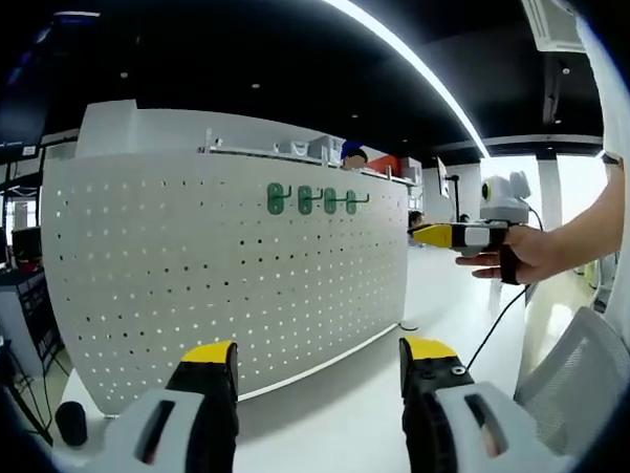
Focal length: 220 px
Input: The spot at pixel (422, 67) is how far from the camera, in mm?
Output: About 1587 millimeters
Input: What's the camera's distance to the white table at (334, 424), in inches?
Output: About 9.1 inches
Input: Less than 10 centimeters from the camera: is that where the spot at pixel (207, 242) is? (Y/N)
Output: N
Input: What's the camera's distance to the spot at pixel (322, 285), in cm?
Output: About 36.9 centimeters
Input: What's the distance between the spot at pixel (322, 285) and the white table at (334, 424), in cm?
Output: About 23.0 centimeters
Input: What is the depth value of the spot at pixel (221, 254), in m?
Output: About 0.264 meters
